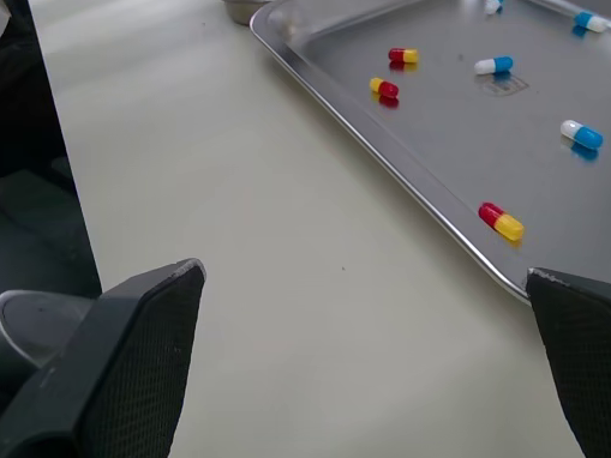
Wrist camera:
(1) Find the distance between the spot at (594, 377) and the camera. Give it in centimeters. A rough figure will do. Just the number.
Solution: 7
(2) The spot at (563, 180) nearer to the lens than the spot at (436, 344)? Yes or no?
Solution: No
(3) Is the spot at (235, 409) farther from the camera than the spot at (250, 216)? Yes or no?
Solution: No
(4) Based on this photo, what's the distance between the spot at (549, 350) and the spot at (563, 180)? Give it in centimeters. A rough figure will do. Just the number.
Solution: 13
